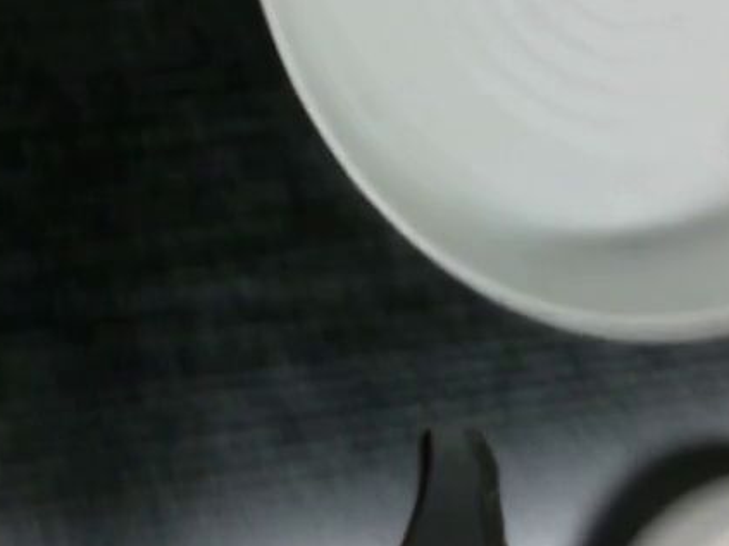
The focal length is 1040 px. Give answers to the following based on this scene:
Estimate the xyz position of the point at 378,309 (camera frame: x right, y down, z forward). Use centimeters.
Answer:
(0.3, 0.8, 24.3)

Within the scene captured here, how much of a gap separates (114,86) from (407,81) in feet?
0.215

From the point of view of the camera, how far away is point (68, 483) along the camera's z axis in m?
0.228

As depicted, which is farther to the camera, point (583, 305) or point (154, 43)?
point (583, 305)

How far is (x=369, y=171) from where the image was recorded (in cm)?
23.5

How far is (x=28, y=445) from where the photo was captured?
0.736 feet

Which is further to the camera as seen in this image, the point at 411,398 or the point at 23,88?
the point at 411,398

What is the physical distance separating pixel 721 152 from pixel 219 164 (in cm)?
12.6

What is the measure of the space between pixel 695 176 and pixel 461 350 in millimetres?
74

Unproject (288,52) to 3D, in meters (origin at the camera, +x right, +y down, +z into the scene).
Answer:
(-0.016, -0.047, 0.221)

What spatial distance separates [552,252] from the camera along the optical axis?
0.254 metres

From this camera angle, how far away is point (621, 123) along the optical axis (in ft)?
0.835

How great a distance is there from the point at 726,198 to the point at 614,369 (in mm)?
51

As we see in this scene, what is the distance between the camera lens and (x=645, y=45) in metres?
0.253

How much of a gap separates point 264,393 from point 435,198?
60mm

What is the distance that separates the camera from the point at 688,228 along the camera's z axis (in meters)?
0.263

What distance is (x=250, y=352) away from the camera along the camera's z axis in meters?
0.235

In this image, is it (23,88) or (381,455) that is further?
(381,455)

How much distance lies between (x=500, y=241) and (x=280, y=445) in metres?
0.071

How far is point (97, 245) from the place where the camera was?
222 mm

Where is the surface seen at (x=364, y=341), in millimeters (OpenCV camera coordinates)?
(0, 16, 242)
